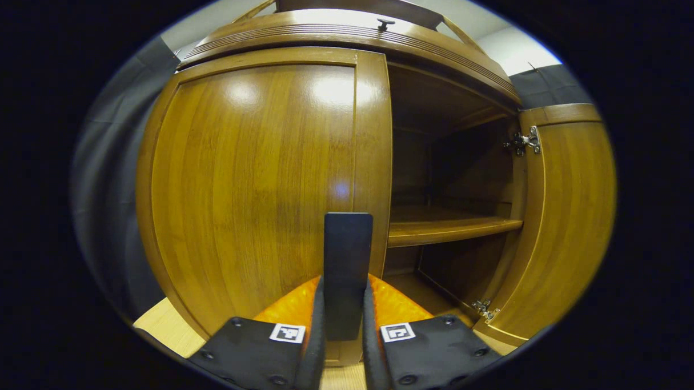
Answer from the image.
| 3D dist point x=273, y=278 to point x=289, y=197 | 9.0 cm |
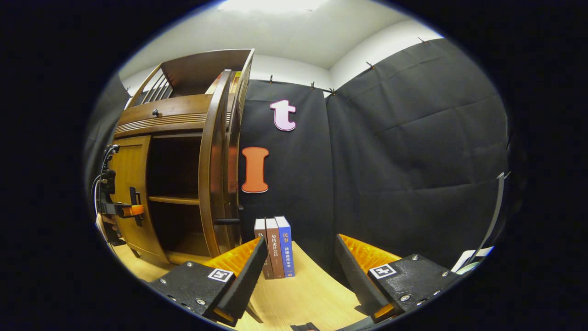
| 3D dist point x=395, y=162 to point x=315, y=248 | 89.0 cm |
